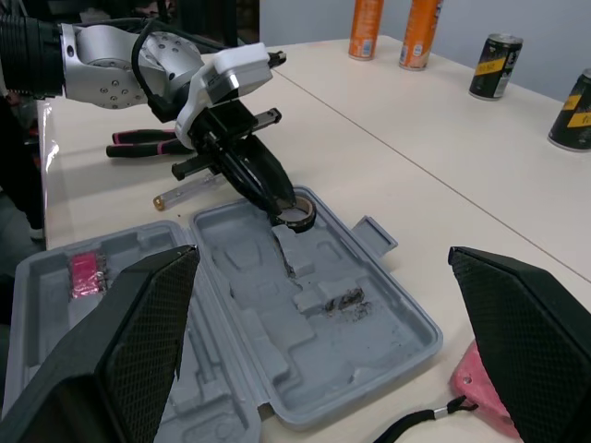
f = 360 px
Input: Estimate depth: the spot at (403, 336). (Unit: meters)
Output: 0.243 meters.
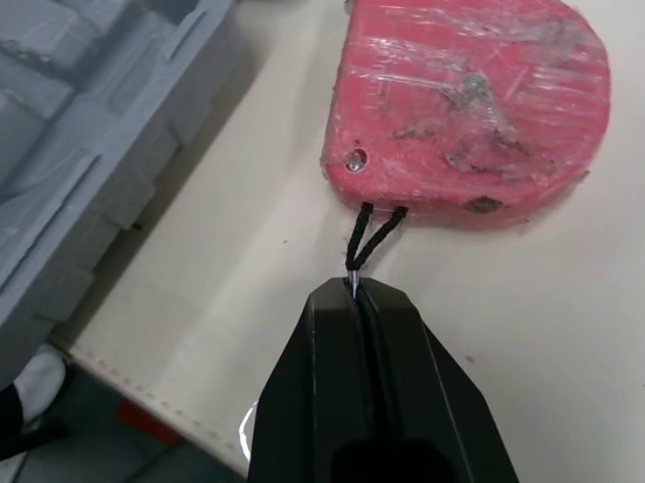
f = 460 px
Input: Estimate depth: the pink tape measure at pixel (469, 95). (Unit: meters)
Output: 0.100 meters.
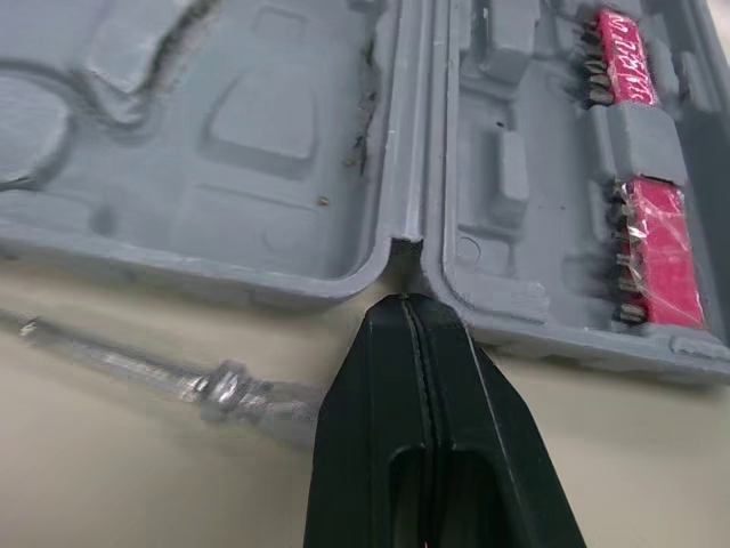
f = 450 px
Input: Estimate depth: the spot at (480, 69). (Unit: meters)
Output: 0.141 meters.
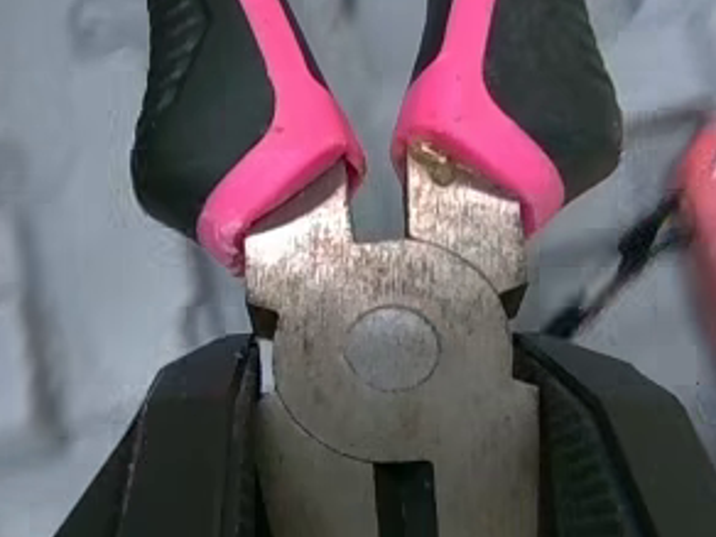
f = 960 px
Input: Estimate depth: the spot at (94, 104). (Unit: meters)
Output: 0.167 meters.
